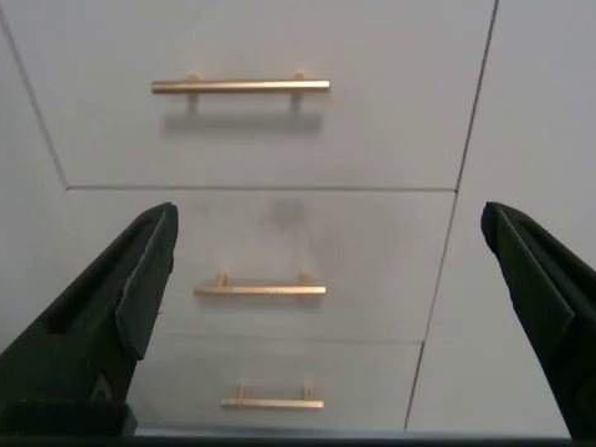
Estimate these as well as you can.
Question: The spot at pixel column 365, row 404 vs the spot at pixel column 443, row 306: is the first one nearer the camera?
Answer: No

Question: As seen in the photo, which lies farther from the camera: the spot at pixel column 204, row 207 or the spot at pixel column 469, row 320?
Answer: The spot at pixel column 469, row 320

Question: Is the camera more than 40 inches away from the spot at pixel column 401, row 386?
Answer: No

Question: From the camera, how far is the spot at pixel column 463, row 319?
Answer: 20.0 inches

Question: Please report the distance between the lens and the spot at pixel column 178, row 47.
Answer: 12.7 inches

